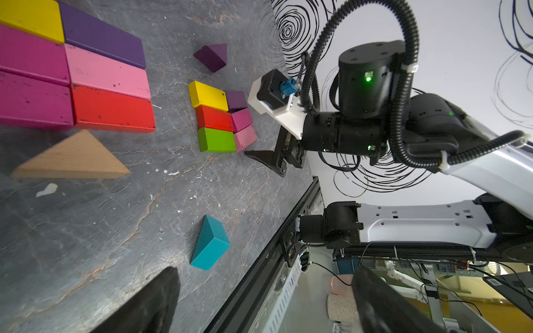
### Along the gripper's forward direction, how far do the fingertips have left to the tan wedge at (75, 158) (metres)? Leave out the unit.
0.051

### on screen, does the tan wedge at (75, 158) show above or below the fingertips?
above

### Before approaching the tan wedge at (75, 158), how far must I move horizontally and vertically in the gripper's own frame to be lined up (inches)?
left by 5.0 and up by 1.5

